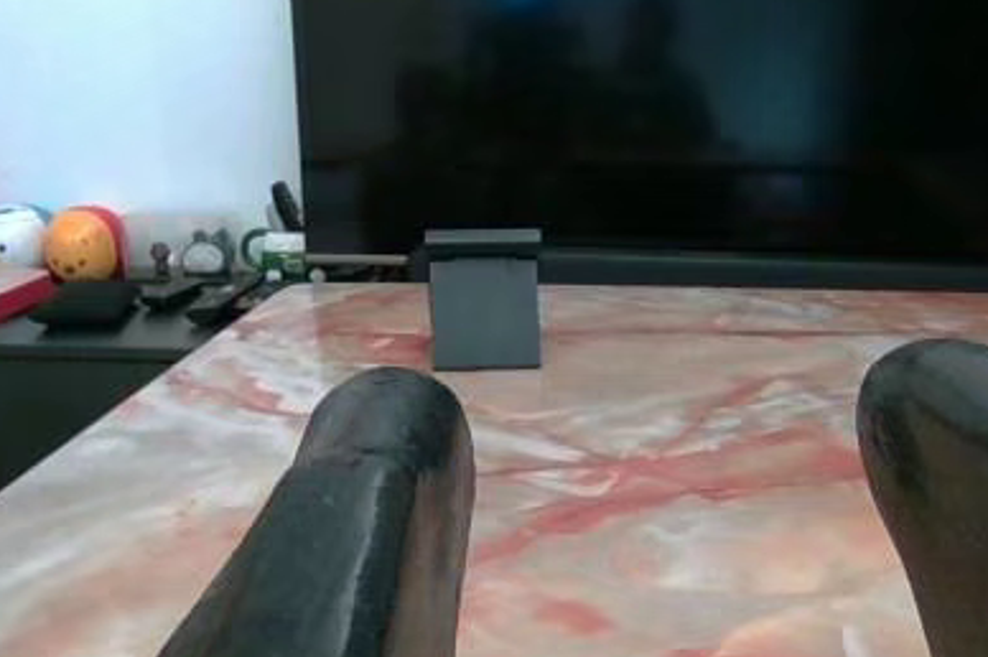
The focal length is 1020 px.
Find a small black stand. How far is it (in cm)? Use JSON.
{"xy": [485, 294], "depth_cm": 61.9}
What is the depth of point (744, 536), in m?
0.405
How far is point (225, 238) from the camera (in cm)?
159.6
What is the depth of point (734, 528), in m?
0.410
